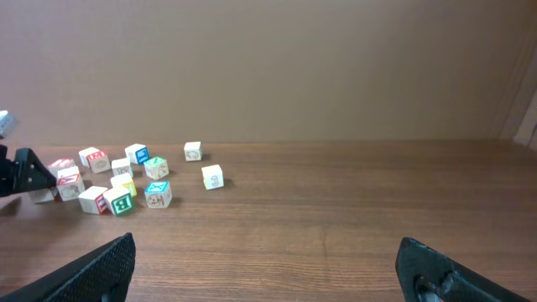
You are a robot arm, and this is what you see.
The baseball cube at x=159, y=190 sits 0.411 meters from the camera.
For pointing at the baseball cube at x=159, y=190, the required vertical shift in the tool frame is down.
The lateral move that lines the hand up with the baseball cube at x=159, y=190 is 0.163 meters left.
